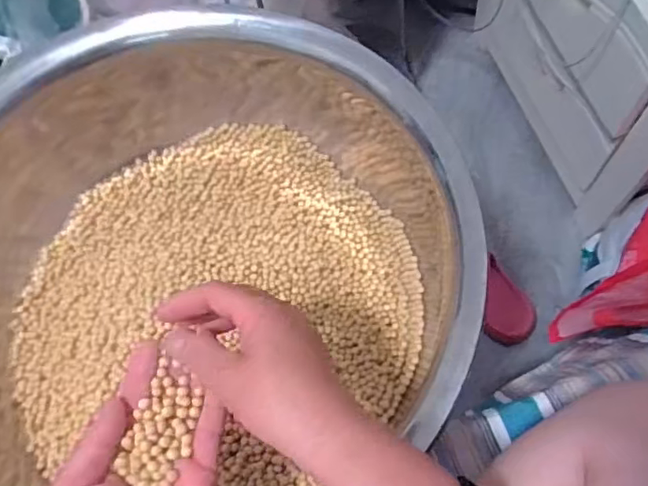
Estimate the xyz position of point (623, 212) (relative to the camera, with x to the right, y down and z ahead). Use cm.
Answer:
(47.7, -5.0, 86.6)

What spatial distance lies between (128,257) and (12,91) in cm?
17.0

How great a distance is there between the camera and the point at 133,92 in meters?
0.606

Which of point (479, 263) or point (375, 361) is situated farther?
point (375, 361)

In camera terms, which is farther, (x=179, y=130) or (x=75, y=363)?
(x=179, y=130)

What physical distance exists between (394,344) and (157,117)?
33.7 centimetres

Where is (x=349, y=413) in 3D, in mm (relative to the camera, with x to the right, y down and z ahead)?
(14, 88, 295)

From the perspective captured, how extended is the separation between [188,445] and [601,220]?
829 millimetres

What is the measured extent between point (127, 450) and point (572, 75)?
0.776m

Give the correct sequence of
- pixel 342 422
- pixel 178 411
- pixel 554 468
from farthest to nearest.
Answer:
pixel 178 411, pixel 554 468, pixel 342 422

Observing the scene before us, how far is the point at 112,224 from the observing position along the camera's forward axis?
0.611 metres

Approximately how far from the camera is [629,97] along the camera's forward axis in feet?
2.353

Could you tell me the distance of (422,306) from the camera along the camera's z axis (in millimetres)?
508

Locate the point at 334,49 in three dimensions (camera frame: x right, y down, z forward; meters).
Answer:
(0.012, -0.176, 0.539)

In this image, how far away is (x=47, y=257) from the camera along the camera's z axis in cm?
60.2

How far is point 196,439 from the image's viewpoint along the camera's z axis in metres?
0.347

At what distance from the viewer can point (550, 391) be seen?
445 mm

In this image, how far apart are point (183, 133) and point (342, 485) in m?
0.451

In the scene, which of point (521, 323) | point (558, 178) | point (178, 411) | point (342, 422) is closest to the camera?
point (342, 422)

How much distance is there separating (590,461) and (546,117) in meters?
0.808

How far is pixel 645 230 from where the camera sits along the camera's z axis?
28.91 inches

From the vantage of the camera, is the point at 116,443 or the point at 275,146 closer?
the point at 116,443

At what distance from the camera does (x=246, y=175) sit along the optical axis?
614 millimetres
